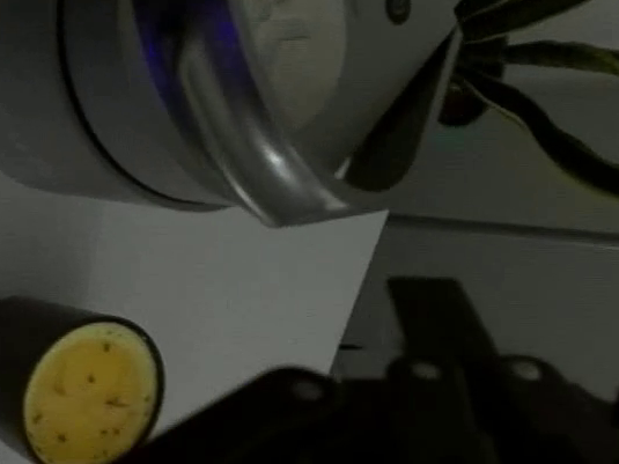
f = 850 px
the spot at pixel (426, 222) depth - 118.0 cm
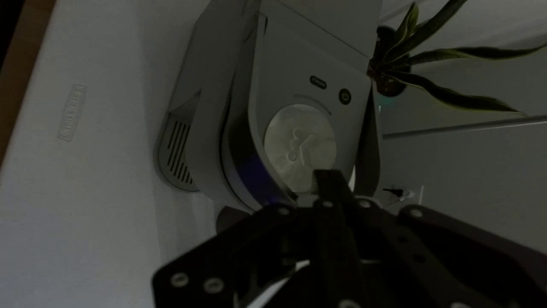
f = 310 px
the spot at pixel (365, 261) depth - 9.9 cm
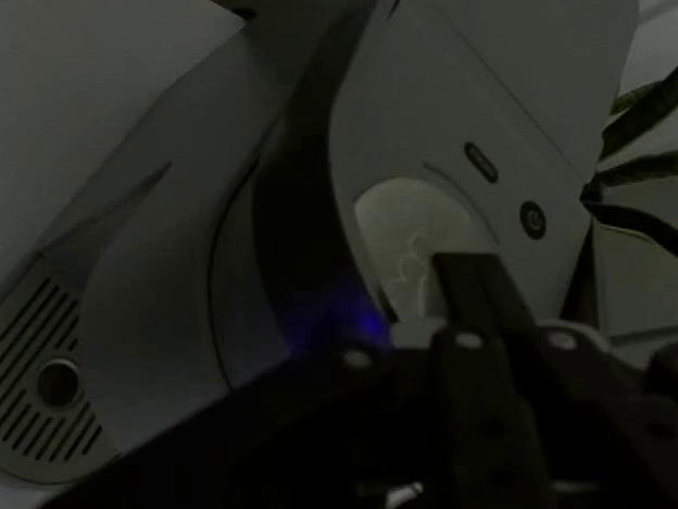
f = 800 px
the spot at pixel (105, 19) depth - 53.6 cm
